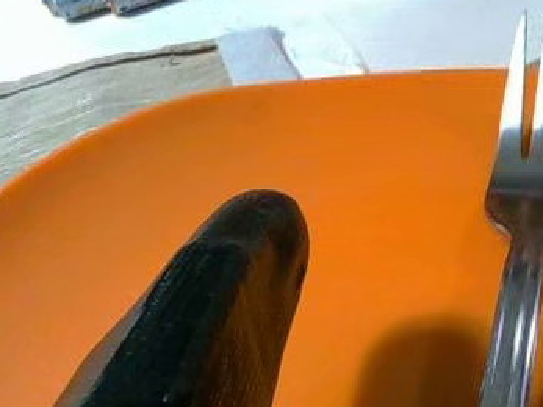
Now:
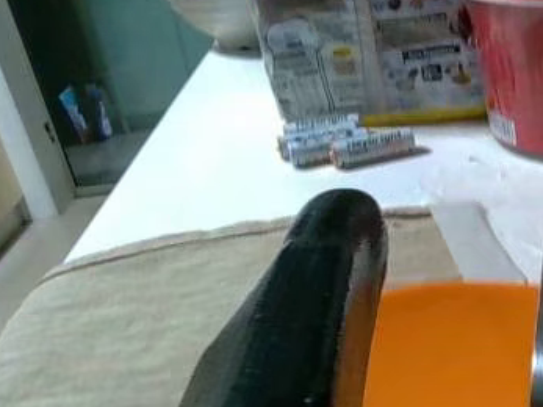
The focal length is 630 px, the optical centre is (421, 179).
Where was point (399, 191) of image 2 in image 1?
[190, 31]
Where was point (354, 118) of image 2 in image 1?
out of view
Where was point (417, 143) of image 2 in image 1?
out of view
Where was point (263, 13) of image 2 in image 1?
out of view
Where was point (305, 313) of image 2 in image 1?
on the gripper
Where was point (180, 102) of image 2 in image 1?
out of view
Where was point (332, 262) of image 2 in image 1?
on the gripper
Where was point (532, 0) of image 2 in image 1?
out of view
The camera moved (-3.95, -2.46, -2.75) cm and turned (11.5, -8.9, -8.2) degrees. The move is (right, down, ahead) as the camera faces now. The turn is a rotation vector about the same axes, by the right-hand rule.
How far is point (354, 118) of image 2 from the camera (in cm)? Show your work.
Match in image 1: out of view, so can't triangulate
Depth ≈ 38.1 cm
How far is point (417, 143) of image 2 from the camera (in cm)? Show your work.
Match in image 1: out of view, so can't triangulate
Depth ≈ 36.8 cm
